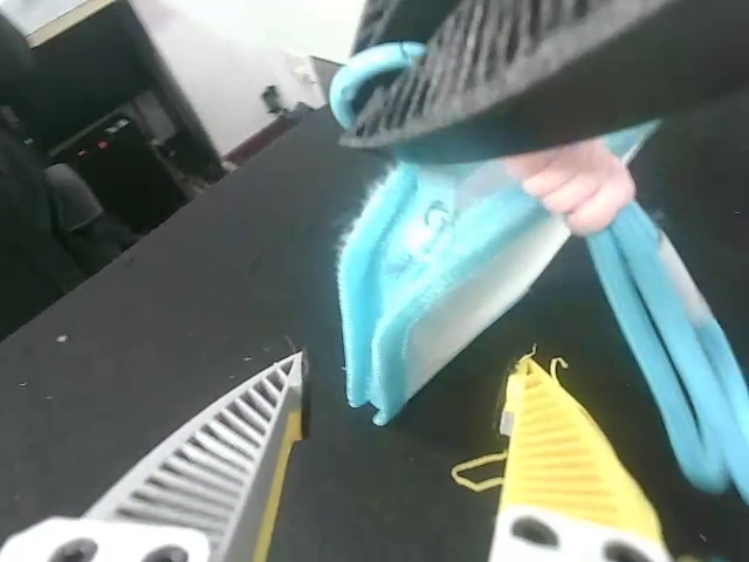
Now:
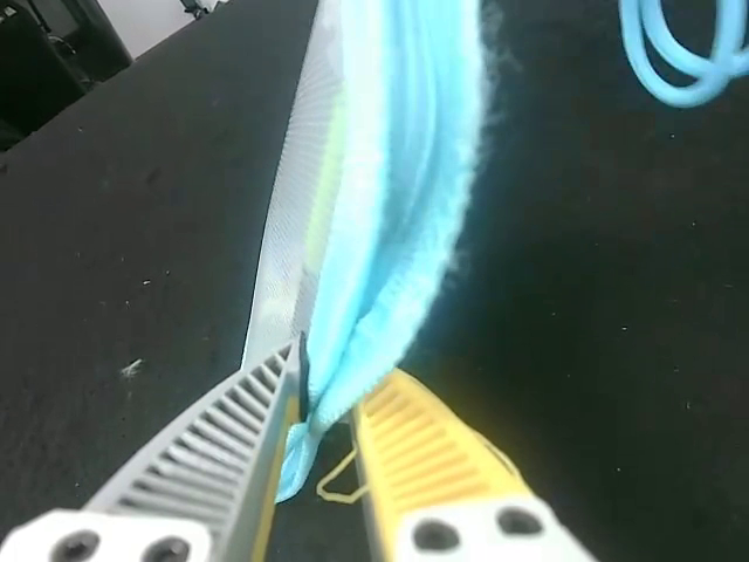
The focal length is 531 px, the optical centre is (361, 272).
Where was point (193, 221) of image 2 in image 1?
[290, 305]
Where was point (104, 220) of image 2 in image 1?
[215, 307]
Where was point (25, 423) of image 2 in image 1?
hidden
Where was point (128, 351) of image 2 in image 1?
hidden
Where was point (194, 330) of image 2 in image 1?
hidden
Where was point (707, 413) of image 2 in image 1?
out of view
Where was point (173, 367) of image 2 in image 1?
hidden
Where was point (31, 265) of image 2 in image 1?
[154, 347]
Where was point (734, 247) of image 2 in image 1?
out of view
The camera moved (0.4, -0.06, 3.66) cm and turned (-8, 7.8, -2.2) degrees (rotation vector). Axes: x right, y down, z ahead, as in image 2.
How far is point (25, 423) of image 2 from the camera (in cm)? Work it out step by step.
In image 1: hidden, so can't triangulate
Depth ≈ 29.4 cm
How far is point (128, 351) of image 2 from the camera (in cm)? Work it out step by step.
In image 1: hidden, so can't triangulate
Depth ≈ 30.7 cm
